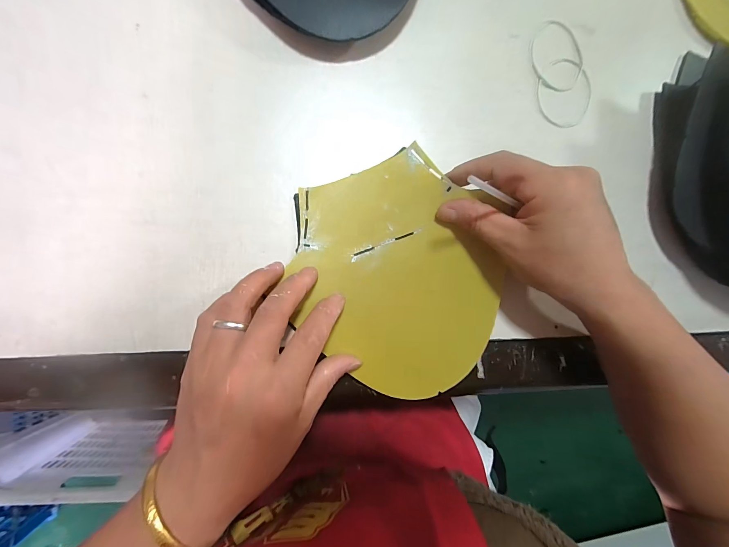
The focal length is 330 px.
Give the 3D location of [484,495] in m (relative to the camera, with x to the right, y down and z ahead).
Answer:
(0.075, 0.138, 0.203)

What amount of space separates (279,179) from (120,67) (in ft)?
0.45

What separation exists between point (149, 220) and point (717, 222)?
1.365 ft

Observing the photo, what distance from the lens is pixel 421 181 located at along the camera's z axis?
0.805 ft

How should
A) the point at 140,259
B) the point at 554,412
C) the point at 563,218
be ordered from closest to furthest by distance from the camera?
the point at 563,218 < the point at 140,259 < the point at 554,412

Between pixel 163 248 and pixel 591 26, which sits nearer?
pixel 163 248

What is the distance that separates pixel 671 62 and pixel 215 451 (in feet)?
1.50

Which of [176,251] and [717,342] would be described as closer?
[176,251]

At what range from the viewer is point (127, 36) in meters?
0.24

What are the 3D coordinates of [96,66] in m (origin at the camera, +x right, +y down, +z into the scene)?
(-0.192, -0.149, 0.241)

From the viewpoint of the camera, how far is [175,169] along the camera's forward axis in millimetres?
245

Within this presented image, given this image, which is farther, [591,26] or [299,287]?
[591,26]

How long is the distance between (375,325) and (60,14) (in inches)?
12.36

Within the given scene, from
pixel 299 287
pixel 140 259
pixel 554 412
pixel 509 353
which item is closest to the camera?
pixel 299 287

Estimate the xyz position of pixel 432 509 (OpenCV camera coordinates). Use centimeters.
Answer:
(3.8, 13.3, 18.4)

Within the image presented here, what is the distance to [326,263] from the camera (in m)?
0.25

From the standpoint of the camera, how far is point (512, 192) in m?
0.21

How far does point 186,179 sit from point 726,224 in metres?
0.40

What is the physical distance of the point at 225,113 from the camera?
0.25 m

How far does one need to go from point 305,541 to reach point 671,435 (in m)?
0.24

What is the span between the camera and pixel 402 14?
0.851ft

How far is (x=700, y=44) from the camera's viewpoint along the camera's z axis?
0.910 ft

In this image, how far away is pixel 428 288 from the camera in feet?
0.83
